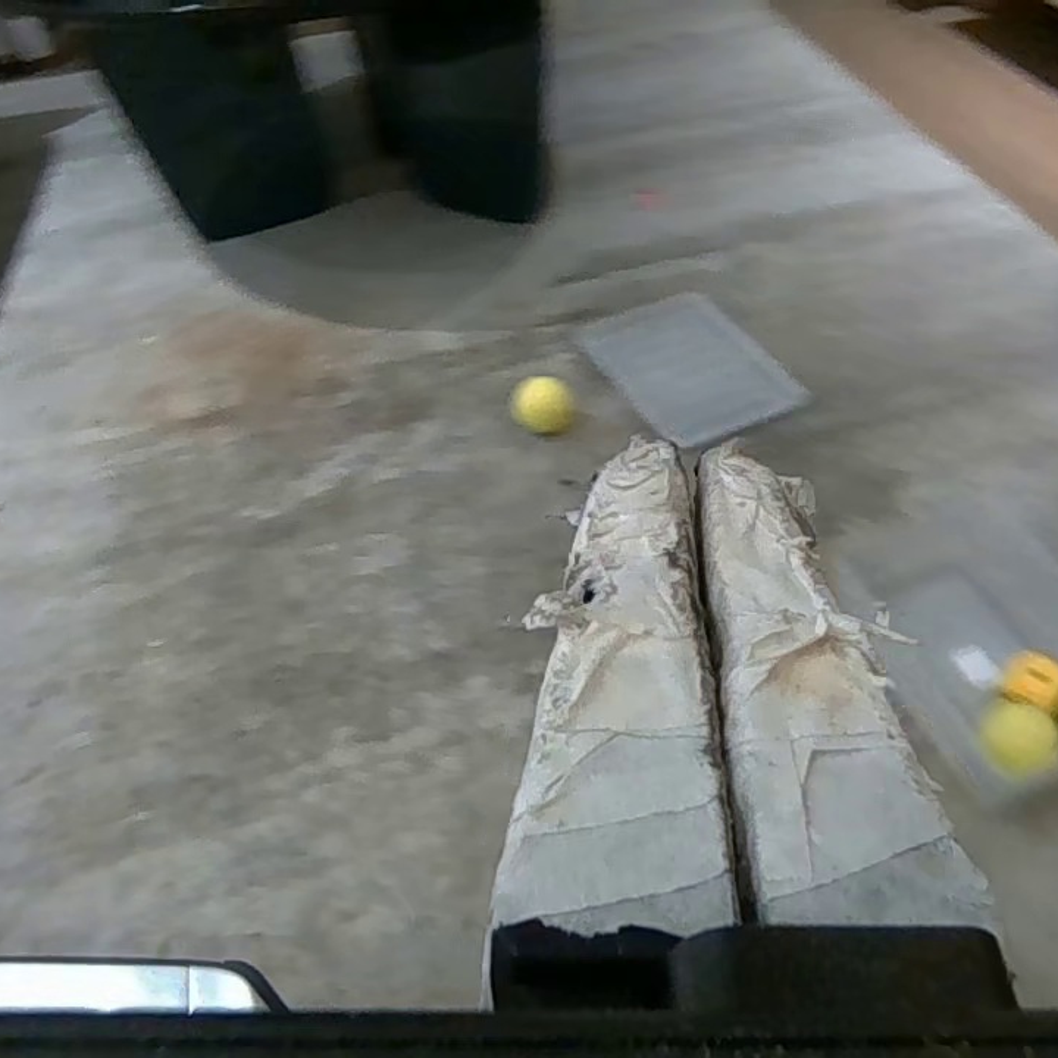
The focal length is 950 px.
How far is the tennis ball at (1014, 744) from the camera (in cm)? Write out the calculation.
Real span ≈ 5.9 cm
Edge pixels: (995, 764), (1046, 713)
Apparent span = √((1046 − 995)² + (764 − 713)²) = 72 px
Distance = focal length × real span ÷ apparent span = 950 × 5.9 ÷ 72 = 77.8 cm
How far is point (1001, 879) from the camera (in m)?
0.73
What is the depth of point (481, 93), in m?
1.32
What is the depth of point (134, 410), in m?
1.21
